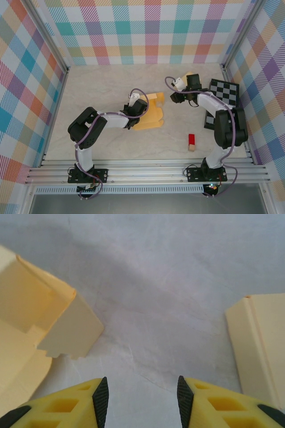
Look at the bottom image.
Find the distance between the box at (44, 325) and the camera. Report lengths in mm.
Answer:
The camera is 197 millimetres from the box at (44, 325).
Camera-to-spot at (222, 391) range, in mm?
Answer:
That's 72 millimetres.
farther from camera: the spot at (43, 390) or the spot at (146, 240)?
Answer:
Probably the spot at (146, 240).
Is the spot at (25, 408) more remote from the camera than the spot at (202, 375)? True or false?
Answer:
False.
